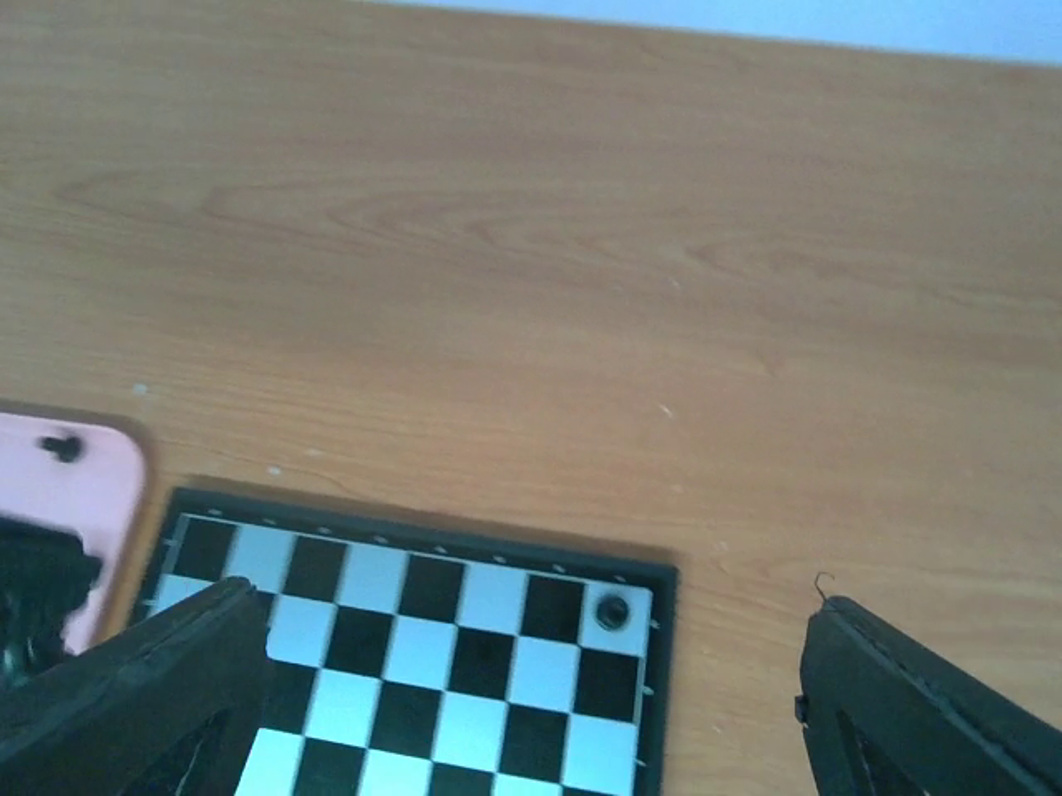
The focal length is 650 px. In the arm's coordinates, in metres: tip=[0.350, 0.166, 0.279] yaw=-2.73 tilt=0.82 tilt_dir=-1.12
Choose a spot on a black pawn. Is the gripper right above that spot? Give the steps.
Black pawn: at (614, 612)
Where the gripper would land: (559, 642)
Offset right in the image: about 0.028 m
Offset up in the image: about 0.015 m
Image right, in the arm's axes = (cos(yaw), sin(yaw)) = (cos(-2.73), sin(-2.73)) = (-0.916, -0.400)
Image up, in the arm's axes = (-sin(yaw), cos(yaw)) = (0.400, -0.916)
Move = offset right * image right + offset up * image up = 0.028 * (-0.916, -0.400) + 0.015 * (0.400, -0.916) = (-0.020, -0.025) m
New position = tip + move = (0.350, 0.166) + (-0.020, -0.025) = (0.330, 0.141) m
Length of the move = sqrt((-0.020)^2 + (-0.025)^2) = 0.032 m
Lined up (within 0.02 m)? 0.032 >= 0.02, so no
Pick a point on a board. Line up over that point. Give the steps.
Board: at (448, 662)
Where the gripper would land: (559, 642)
Offset right in the image: about -0.056 m
Offset up in the image: about -0.011 m
Image right, in the arm's axes = (cos(yaw), sin(yaw)) = (cos(-2.73), sin(-2.73)) = (-0.916, -0.400)
Image up, in the arm's axes = (-sin(yaw), cos(yaw)) = (0.400, -0.916)
Move = offset right * image right + offset up * image up = -0.056 * (-0.916, -0.400) + (-0.011) * (0.400, -0.916) = (0.047, 0.032) m
New position = tip + move = (0.350, 0.166) + (0.047, 0.032) = (0.397, 0.198) m
Length of the move = sqrt(0.047^2 + 0.032^2) = 0.057 m
Lined up to begin with (within 0.02 m)? 0.057 >= 0.02, so no
